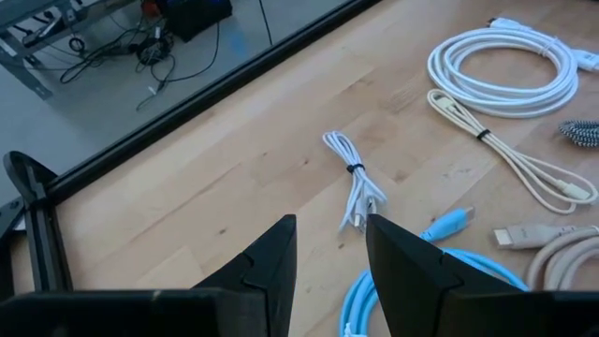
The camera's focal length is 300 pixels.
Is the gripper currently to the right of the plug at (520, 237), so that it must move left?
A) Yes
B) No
B
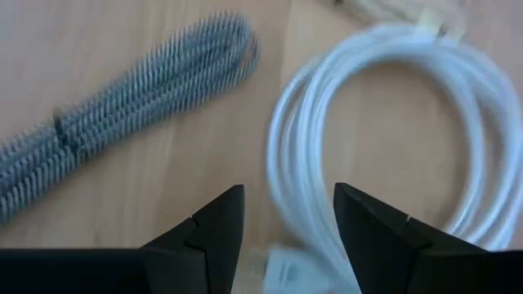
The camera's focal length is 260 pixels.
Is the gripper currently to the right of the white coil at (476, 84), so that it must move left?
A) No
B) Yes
A
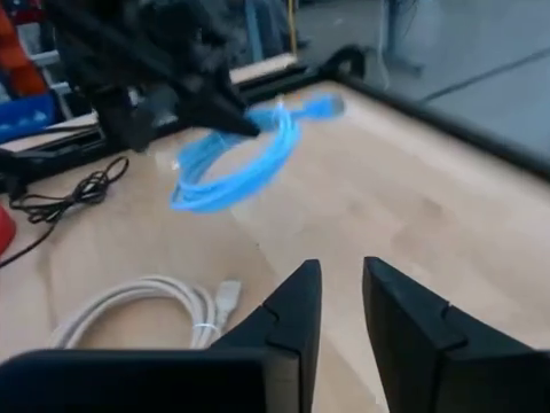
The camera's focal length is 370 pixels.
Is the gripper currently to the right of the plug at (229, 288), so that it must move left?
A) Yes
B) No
A
